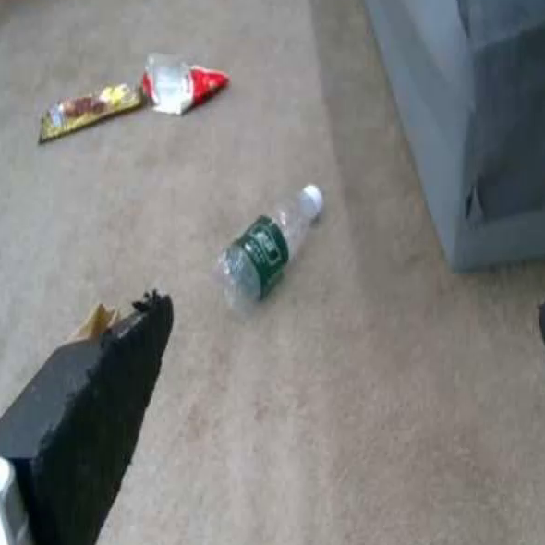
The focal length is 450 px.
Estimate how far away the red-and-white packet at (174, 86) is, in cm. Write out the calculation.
Actual size: about 13.4 cm
Edges: (142, 77), (210, 97)
Size in pixels = sqrt((210 - 142)^2 + (97 - 77)^2) = 71 px
Depth = focal length * actual size / size in pixels = 450 * 13.4 / 71 = 84.9 cm
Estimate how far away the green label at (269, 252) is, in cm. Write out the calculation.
Actual size: about 4.9 cm
Edges: (251, 261), (286, 245)
Size in pixels = sqrt((286 - 251)^2 + (261 - 245)^2) = 38 px
Depth = focal length * actual size / size in pixels = 450 * 4.9 / 38 = 58.0 cm
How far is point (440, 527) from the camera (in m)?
0.41
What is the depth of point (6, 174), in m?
0.82
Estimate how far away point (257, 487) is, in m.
0.45
